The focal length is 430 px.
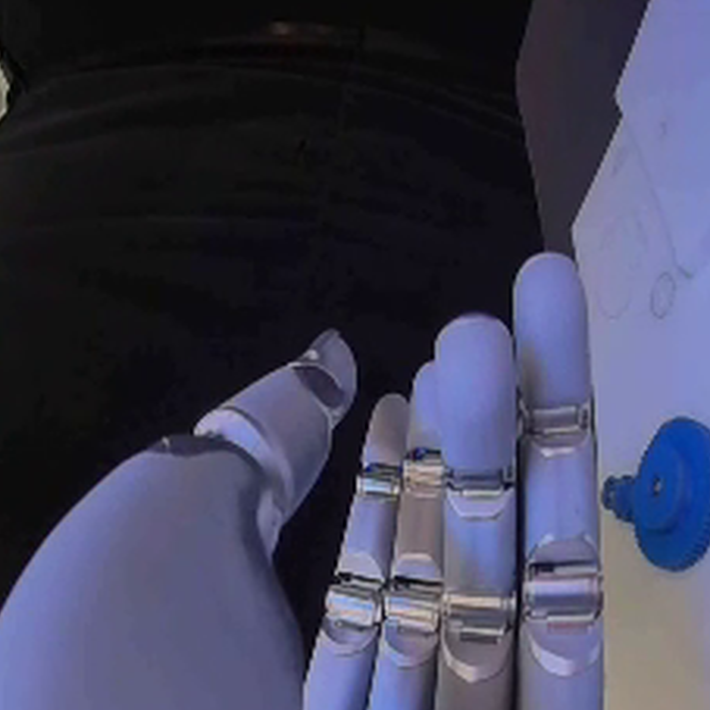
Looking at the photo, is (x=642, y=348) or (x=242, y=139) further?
(x=242, y=139)

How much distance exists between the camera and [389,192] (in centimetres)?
95.3

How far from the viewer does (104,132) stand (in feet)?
3.79

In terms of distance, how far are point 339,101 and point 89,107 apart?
857 millimetres

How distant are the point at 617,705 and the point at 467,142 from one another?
3.427 ft

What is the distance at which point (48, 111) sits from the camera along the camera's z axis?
1.30 m

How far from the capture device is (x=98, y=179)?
1.05m

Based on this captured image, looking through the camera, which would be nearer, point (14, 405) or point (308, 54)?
point (14, 405)

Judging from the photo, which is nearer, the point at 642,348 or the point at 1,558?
the point at 642,348

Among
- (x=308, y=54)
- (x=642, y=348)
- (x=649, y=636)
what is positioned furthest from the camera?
(x=308, y=54)

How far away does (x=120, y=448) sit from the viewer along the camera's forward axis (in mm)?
683

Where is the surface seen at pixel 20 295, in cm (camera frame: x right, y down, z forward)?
(-82.0, -17.7, 88.3)

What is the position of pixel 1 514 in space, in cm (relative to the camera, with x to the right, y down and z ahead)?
(-69.1, 20.9, 62.5)

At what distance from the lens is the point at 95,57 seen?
1.35 m

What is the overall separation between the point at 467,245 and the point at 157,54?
1.18 m

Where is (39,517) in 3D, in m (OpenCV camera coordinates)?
(-0.584, 0.211, 0.624)

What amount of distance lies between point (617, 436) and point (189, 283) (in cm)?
79.4

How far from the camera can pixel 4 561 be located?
582 millimetres

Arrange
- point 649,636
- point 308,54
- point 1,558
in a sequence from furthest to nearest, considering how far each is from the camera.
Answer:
point 308,54
point 1,558
point 649,636

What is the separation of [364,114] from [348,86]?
0.13 meters

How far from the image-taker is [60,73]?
1.41 m

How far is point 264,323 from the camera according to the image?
795 mm

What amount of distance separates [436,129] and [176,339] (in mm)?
751
